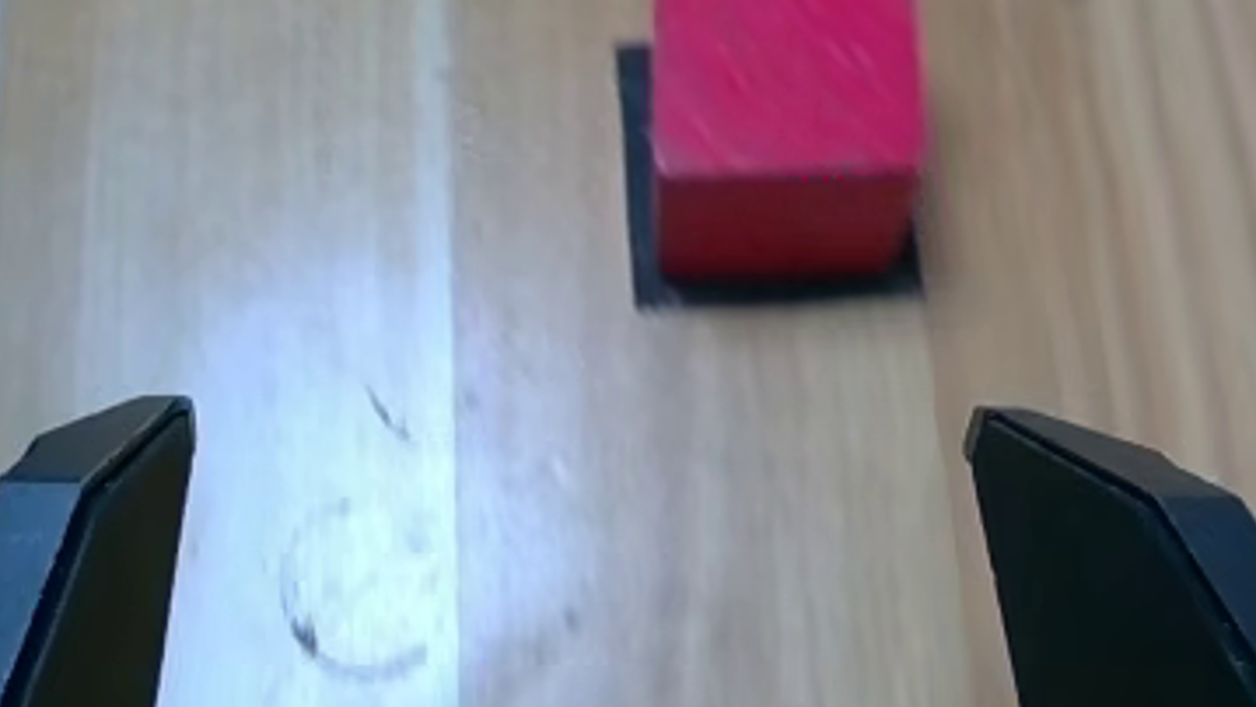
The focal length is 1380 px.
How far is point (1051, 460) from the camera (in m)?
0.110
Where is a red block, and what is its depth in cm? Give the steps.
Pixel: (785, 68)
Edges: (652, 115), (921, 107)
Span in pixels = sqrt((921 - 652)^2 + (115 - 107)^2) = 269 px
True span ≈ 3.9 cm
Distance from the camera = focal length * true span / span in pixels = 1380 * 3.9 / 269 = 20.0 cm
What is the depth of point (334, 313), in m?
0.245
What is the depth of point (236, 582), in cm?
23.0
